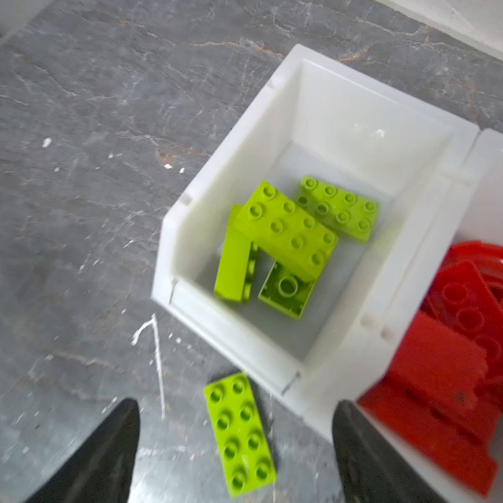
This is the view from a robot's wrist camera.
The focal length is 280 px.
Euclidean distance to the gripper's fingertips: which is smaller, that of the green brick at x=248, y=465 or that of the lime-green eight-stud plastic brick at x=343, y=210? Name the object.
1) the lime-green eight-stud plastic brick
2) the green brick
2) the green brick
Moving the white container at x=326, y=124 horizontally to reach the green brick at x=248, y=465: right or left?
1) left
2) right
1) left
The gripper should steer clear of the white container at x=326, y=124. Does that mean moving down or up in the image?
1) down
2) up
1) down
